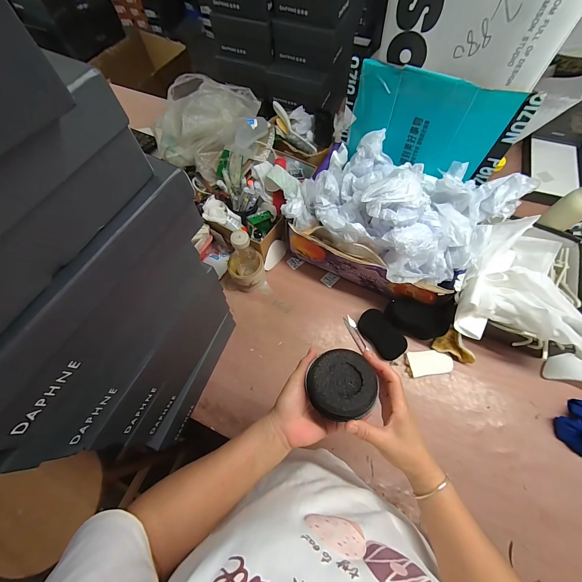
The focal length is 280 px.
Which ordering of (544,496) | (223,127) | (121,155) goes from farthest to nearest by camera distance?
(223,127), (544,496), (121,155)

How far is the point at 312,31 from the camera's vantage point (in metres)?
0.738

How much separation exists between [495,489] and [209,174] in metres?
0.985

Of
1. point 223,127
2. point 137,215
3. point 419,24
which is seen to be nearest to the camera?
point 137,215

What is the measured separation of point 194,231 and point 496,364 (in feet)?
2.364

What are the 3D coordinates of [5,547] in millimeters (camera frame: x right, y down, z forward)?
(-603, 541, 581)

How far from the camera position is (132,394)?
0.398 m

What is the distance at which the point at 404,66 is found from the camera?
532mm

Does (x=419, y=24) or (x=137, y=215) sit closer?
(x=137, y=215)

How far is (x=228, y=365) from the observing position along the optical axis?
0.660 metres

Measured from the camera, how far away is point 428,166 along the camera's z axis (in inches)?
25.67

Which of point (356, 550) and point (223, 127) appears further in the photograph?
point (223, 127)

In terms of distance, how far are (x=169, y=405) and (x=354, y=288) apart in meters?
0.501

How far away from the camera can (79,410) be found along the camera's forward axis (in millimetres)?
316

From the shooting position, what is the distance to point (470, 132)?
1.853 feet

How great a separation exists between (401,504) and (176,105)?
1136 millimetres

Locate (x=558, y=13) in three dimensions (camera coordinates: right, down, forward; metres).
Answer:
(0.380, -0.394, 0.391)

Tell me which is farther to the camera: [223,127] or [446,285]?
[223,127]

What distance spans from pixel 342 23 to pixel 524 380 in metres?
1.010

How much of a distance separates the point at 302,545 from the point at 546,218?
88.1 centimetres

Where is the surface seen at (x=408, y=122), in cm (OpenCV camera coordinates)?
(25.7, -37.1, 60.4)

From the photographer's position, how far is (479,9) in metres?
0.429

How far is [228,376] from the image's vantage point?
0.649m
